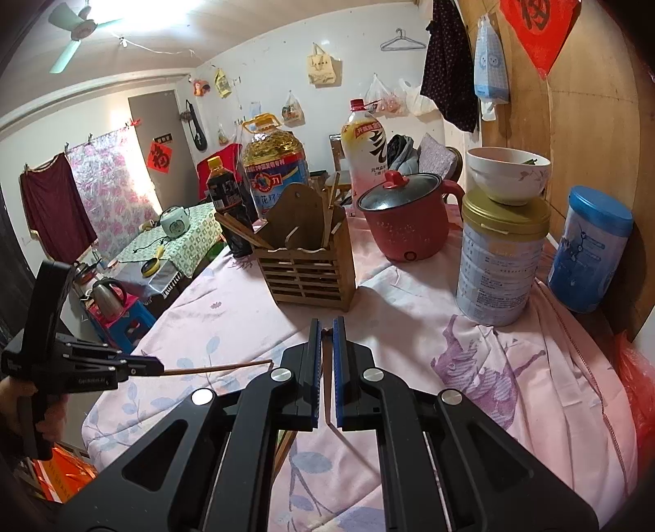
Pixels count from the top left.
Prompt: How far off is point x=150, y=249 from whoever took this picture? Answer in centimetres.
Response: Approx. 161.8 centimetres.

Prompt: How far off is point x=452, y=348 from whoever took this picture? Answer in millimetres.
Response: Approx. 297 millimetres.

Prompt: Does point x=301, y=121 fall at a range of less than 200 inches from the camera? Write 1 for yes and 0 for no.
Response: 1

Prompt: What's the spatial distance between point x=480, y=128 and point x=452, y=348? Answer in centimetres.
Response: Approx. 113.1 centimetres.

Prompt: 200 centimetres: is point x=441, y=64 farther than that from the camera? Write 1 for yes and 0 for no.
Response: 0

